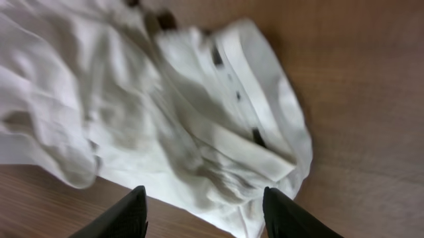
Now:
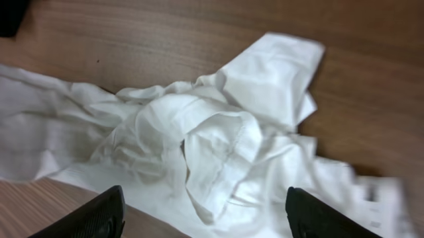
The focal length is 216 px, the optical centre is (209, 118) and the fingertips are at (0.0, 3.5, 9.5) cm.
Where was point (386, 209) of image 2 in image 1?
[234, 63]
